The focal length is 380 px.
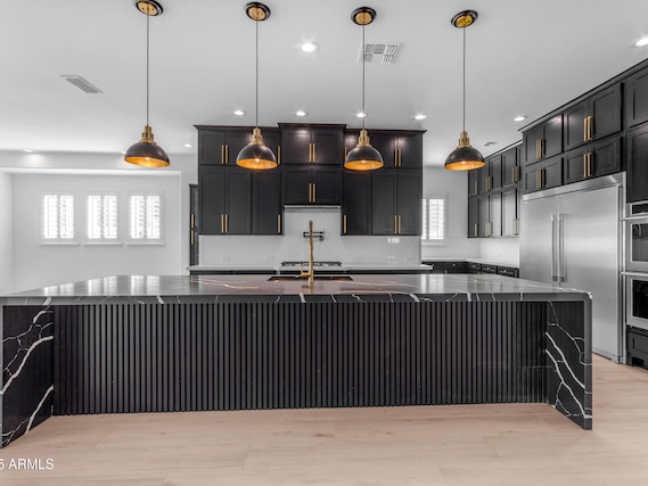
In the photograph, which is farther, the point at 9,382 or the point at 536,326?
the point at 536,326

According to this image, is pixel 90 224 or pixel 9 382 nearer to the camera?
pixel 9 382

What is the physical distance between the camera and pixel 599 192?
368cm

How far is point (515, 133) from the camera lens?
17.5ft

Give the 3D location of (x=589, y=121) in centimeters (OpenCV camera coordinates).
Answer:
(278, -127, 385)

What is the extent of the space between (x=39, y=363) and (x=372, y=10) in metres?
3.14

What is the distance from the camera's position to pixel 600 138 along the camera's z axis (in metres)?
3.72

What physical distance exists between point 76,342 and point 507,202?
5.85 m

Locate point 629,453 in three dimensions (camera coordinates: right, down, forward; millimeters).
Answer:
(1654, 1141, 1990)

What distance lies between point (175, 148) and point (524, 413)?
6124mm

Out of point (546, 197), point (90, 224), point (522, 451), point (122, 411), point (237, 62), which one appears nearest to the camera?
point (522, 451)

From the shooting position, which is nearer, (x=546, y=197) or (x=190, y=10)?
(x=190, y=10)

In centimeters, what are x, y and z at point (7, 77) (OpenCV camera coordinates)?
(-305, -159, 376)

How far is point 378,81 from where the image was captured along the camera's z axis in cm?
371

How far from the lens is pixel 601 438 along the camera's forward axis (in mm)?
2139

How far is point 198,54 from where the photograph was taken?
10.6 feet

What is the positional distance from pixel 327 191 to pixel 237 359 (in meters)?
3.08

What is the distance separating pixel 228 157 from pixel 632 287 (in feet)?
15.8

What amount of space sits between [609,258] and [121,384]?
14.2 feet

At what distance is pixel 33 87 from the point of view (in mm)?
3963

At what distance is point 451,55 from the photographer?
3.18 metres

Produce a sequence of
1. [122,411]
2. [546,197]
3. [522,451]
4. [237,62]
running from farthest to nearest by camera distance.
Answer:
[546,197] → [237,62] → [122,411] → [522,451]

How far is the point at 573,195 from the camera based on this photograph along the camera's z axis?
405 centimetres
